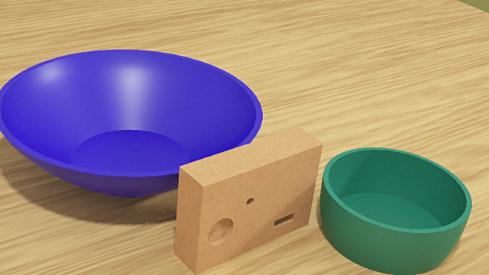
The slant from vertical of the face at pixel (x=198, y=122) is 48 deg.
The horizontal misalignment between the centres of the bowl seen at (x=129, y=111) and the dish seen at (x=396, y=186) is 18 centimeters.
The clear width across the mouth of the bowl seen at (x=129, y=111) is 17 centimeters.
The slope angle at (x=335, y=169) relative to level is 88 deg.
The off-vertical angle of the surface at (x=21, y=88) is 30 deg.
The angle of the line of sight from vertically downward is 60 deg.
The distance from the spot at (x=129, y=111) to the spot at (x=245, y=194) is 17 centimeters.
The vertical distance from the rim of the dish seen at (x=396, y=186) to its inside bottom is 3 centimeters.
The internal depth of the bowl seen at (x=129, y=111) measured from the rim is 5 centimeters.
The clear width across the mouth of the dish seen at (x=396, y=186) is 9 centimeters.
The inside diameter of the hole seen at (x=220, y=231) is 2 centimeters.
